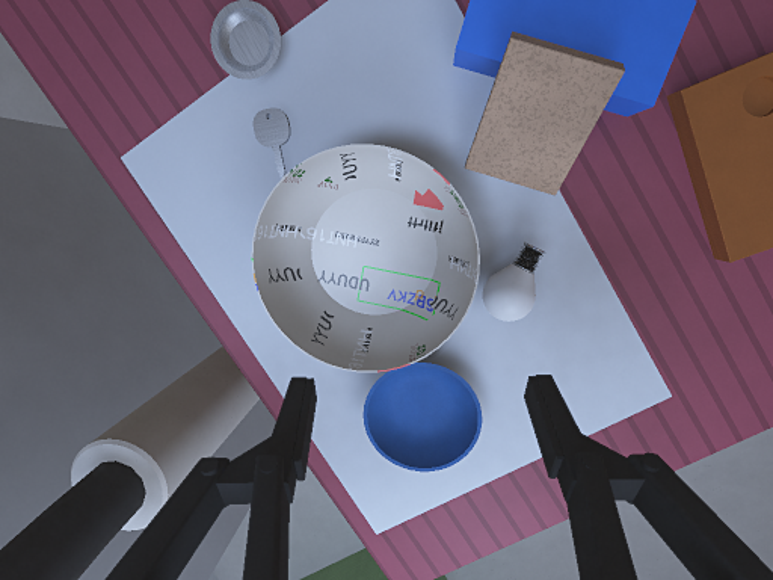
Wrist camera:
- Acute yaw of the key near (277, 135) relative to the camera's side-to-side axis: 80 degrees
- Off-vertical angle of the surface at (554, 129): 55 degrees
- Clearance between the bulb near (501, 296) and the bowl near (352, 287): 0.7 inches
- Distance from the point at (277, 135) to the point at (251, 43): 2.6 inches
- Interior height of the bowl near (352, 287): 2.1 inches
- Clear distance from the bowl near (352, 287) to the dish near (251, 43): 3.2 inches
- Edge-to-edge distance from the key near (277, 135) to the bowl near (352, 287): 1.2 inches
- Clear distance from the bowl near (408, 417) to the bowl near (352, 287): 0.6 inches
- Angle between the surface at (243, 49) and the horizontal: 0 degrees
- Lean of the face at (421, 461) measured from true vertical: 33 degrees
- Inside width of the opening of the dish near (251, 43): 1.6 inches
